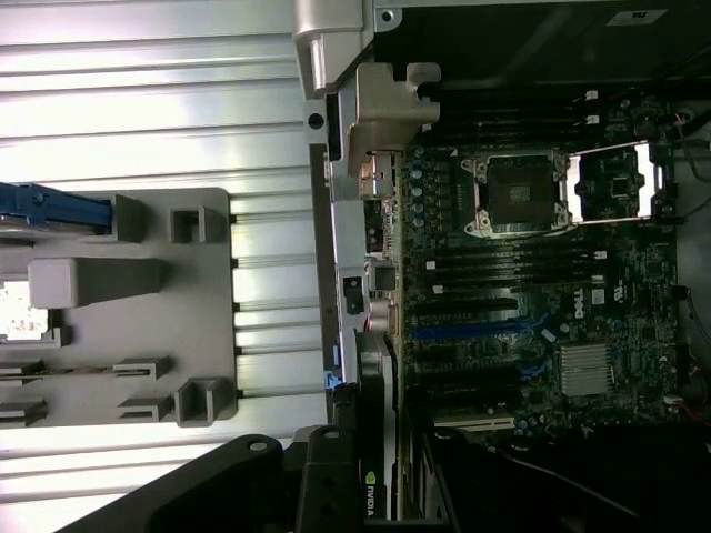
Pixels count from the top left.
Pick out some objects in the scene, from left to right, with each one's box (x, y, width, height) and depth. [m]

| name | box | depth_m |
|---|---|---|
| blue computer part | [0, 183, 112, 48] | 0.264 |
| gray plastic tray | [0, 189, 237, 239] | 0.391 |
| green computer motherboard | [392, 111, 286, 334] | 0.386 |
| silver heatsink | [560, 343, 52, 53] | 0.385 |
| white chip part | [591, 289, 14, 16] | 0.390 |
| white chip part | [663, 394, 20, 11] | 0.393 |

